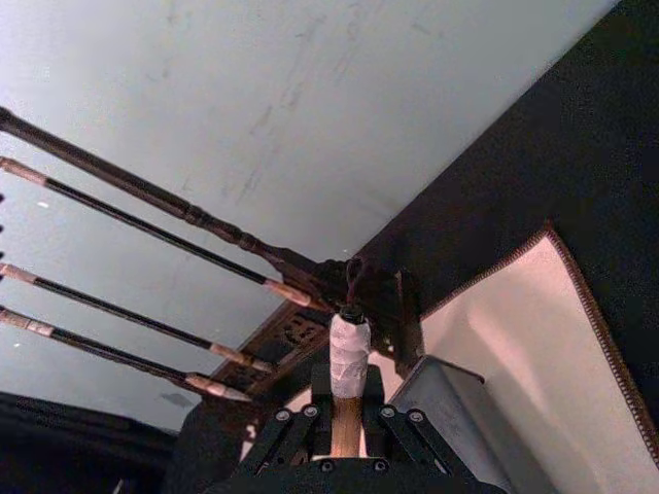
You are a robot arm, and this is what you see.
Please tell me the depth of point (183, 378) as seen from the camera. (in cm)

About 43cm

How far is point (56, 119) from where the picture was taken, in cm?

About 41cm

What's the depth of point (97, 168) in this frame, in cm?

About 25cm

